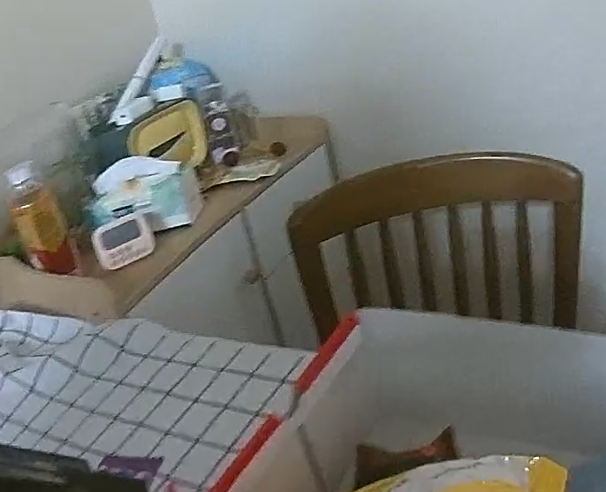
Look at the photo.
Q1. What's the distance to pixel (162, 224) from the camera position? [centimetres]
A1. It's 95.7 centimetres away.

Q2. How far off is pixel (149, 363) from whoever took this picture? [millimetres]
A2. Its depth is about 710 millimetres.

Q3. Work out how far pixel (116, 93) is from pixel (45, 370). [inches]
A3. The distance is about 24.5 inches.

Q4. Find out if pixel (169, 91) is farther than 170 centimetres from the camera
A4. no

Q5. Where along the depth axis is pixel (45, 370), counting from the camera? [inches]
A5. Looks like 28.8 inches.

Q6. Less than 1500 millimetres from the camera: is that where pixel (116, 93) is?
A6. yes

